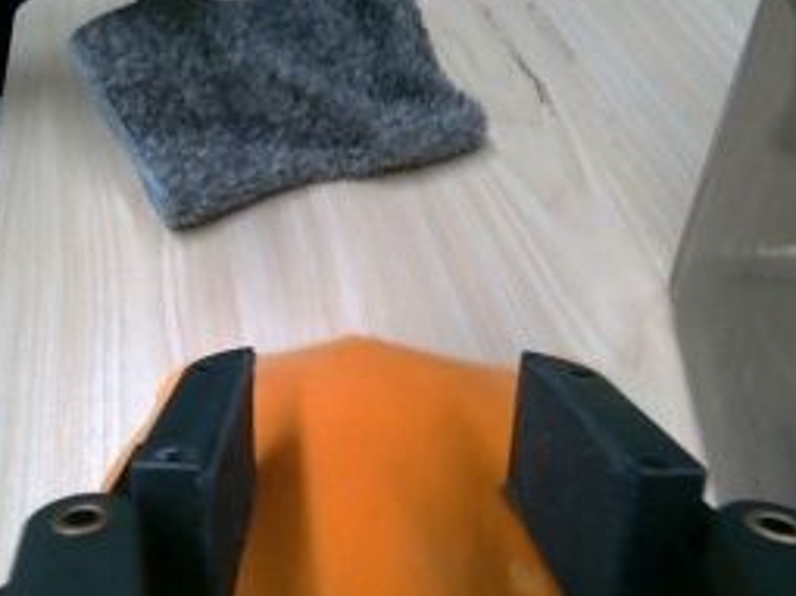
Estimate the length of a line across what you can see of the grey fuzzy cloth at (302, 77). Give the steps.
Real size ~ 14.0 cm
Endpoints: (117, 127), (427, 44)
Size in pixels = sqrt((427 - 117)**2 + (127 - 44)**2) = 321 px
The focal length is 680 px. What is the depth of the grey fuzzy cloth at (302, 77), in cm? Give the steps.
Distance from the camera = focal length * real size / size in pixels = 680 * 14.0 / 321 = 29.7 cm
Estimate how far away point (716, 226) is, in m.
0.202
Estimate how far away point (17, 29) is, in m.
0.396
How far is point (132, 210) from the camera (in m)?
0.296
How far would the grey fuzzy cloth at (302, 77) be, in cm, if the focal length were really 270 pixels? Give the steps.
Distance from the camera = focal length * real size / size in pixels = 270 * 14.0 / 321 = 11.8 cm
